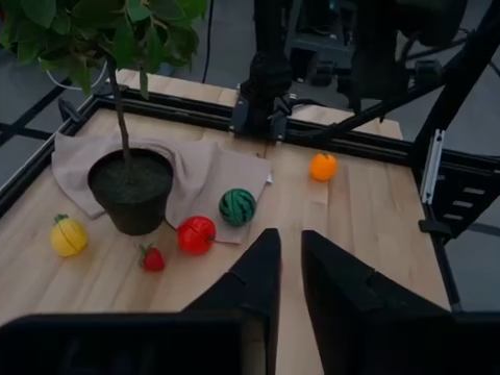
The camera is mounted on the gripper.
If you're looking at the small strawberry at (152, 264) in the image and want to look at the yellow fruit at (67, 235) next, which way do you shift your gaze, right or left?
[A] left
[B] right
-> A
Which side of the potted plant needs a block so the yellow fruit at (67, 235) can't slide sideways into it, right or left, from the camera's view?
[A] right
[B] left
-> B
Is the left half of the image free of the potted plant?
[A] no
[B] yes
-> A
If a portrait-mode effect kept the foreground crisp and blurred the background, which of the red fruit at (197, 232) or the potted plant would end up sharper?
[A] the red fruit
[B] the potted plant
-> B
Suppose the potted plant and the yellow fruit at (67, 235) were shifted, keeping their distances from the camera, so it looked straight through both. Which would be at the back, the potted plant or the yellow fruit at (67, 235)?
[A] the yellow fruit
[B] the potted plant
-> A
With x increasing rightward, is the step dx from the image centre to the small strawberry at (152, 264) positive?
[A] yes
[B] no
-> B
